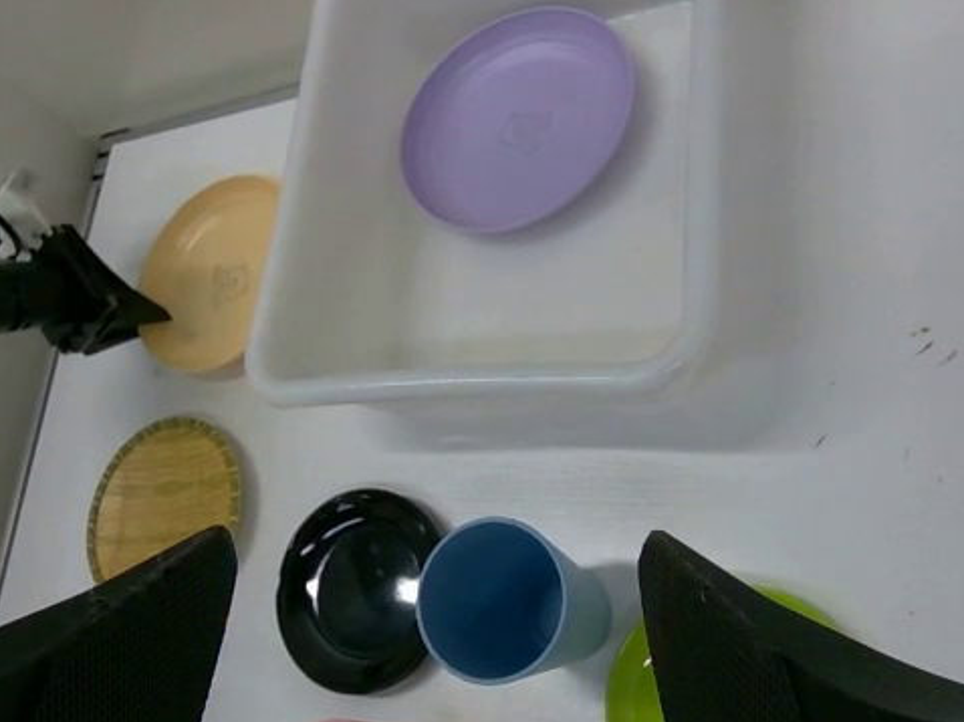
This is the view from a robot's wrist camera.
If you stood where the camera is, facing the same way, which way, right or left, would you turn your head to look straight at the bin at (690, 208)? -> right
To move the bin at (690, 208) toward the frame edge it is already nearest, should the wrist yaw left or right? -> left
